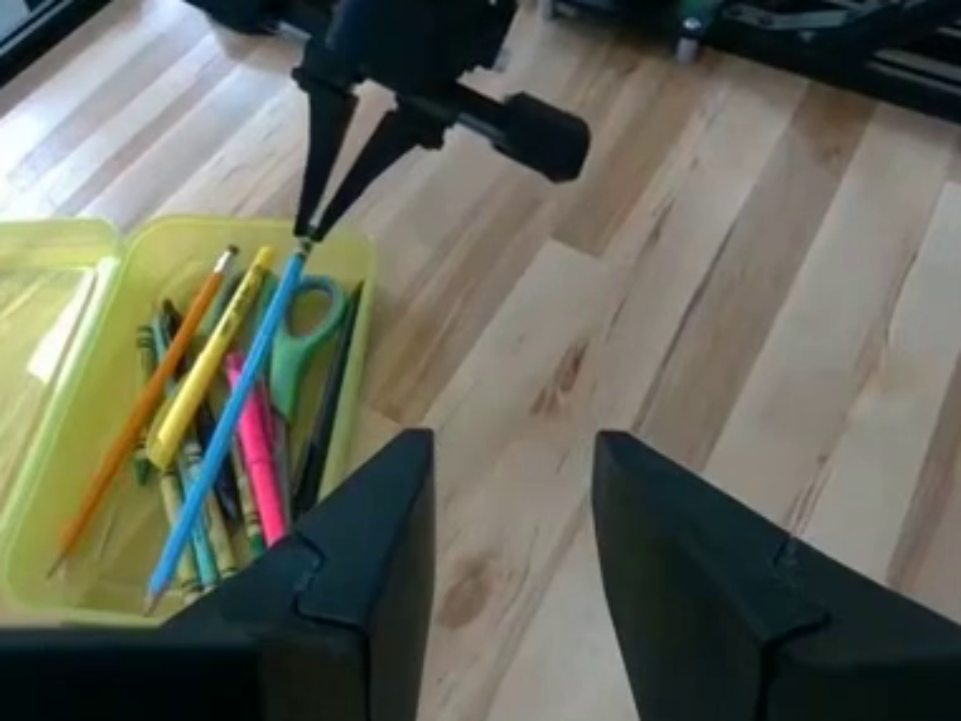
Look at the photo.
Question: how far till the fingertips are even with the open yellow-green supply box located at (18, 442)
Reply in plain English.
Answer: The remaining forward travel before the fingers are even with the open yellow-green supply box located at (18, 442) is 0.282 meters.

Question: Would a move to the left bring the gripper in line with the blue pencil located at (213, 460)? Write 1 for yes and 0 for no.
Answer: 1

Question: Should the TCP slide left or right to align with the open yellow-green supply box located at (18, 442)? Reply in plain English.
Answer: To line up with the open yellow-green supply box located at (18, 442), the gripper must shift left.

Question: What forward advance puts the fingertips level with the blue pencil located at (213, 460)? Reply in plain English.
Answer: Projected onto the approach axis, the distance from the fingertips to the blue pencil located at (213, 460) comes to 0.242 meters.

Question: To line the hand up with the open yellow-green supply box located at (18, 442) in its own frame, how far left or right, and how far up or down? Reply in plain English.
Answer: To center the open yellow-green supply box located at (18, 442) on the tool axis, the gripper moves 0.237 meters to the left and 0.144 meters down.

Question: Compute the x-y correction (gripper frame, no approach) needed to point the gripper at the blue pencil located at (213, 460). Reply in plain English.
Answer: Aligning the claw with the blue pencil located at (213, 460) in the gripper's own frame takes 0.122 meters to the left and 0.132 meters down.

